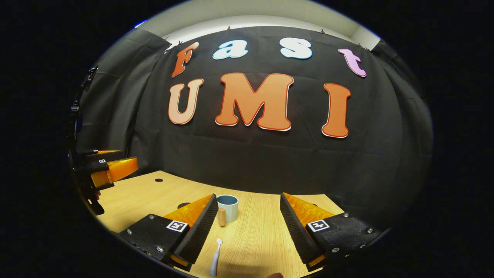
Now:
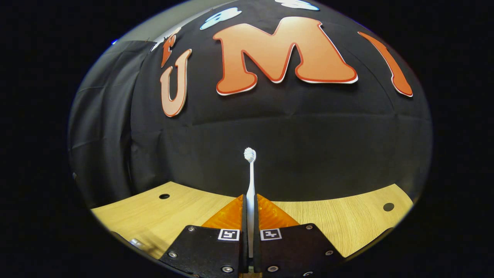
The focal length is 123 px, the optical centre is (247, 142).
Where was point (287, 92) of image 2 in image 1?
[250, 131]
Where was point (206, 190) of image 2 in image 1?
[188, 180]
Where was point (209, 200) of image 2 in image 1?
[190, 186]
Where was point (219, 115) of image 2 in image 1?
[212, 134]
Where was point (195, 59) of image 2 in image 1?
[204, 90]
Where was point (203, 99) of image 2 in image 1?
[205, 122]
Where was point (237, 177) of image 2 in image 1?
[213, 172]
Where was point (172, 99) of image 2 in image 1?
[180, 112]
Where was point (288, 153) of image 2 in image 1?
[245, 161]
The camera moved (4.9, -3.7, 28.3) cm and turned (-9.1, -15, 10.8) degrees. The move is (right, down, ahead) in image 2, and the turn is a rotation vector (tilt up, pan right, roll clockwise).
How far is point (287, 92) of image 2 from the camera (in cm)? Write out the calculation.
Same point in image 1: (250, 131)
Lens distortion: too large to triangulate
Estimated depth ≈ 25.2 cm
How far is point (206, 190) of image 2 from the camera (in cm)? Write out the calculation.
Same point in image 1: (188, 180)
Lens distortion: too large to triangulate
Estimated depth ≈ 47.7 cm
